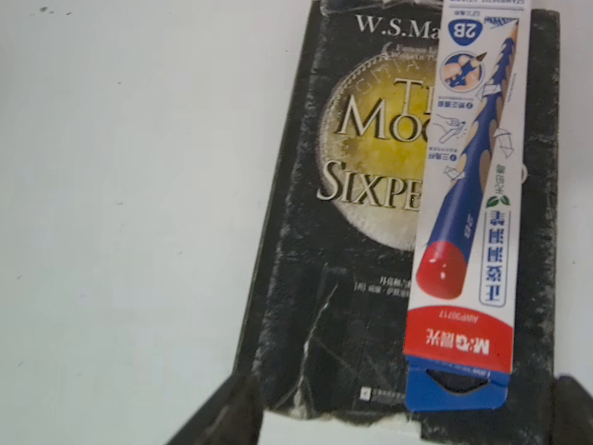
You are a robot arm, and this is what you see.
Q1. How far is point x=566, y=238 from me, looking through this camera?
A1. 20.3 centimetres

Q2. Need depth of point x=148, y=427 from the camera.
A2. 25.2 centimetres

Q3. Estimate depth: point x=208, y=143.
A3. 27.2 centimetres

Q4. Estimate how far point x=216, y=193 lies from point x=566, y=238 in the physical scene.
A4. 20.3 centimetres

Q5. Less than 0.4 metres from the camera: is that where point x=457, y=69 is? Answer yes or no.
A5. yes

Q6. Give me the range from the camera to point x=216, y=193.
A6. 26.5 centimetres

